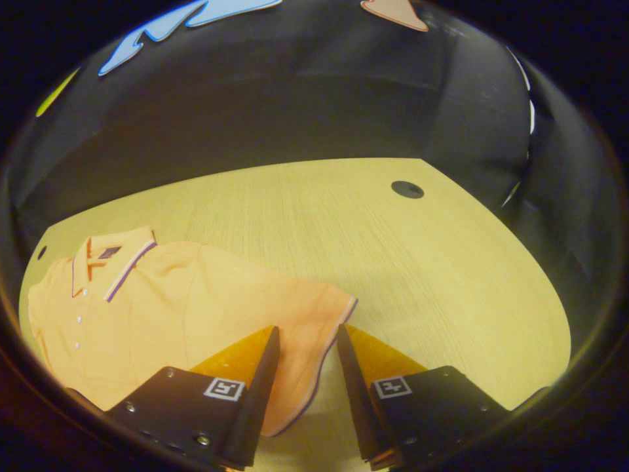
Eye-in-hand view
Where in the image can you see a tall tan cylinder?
not in the image

what is distance between pixel <420, 162> and pixel <377, 294>
In centimetres, please. Just the number.
36

Locate the wooden table with one point.
<413, 263>

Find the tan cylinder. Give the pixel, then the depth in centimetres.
not visible

Point to an orange polo shirt, then give the depth in centimetres.
<182, 307>, 14cm

